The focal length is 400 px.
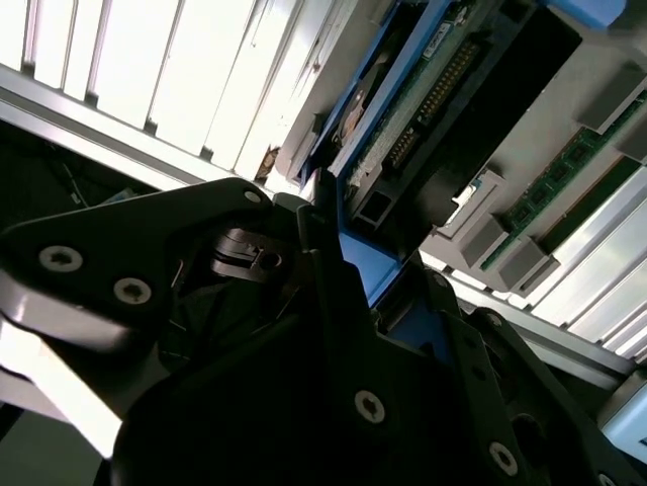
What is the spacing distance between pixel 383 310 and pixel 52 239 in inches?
3.75

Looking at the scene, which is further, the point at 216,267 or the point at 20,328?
the point at 216,267

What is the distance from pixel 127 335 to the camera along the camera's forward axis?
64 millimetres

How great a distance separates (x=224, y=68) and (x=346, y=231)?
0.552 feet

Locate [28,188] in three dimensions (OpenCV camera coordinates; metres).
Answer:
(-0.896, -0.159, 1.208)

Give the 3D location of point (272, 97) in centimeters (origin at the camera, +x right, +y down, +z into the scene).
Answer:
(-3.2, -9.1, 25.5)

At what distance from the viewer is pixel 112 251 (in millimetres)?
73

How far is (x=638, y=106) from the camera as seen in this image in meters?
0.217

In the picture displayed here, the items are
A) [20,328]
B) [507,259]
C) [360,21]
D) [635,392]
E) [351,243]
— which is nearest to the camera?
[20,328]

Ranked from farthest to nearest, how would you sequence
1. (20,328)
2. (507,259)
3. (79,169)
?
(79,169) > (507,259) > (20,328)

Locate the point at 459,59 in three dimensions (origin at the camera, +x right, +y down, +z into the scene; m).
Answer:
(0.039, -0.052, 0.113)

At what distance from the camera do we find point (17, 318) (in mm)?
63

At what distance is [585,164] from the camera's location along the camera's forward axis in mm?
232

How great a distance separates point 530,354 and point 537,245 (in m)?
0.197

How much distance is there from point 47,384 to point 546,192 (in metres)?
0.270

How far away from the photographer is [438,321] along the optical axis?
103 mm

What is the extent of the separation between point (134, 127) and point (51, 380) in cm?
24.0

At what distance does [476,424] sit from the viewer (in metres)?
0.072

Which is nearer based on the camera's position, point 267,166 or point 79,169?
point 267,166

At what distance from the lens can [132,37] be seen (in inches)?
9.43

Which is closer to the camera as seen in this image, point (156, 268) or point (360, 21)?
point (156, 268)

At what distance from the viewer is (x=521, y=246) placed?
0.287 meters

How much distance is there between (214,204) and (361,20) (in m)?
0.178
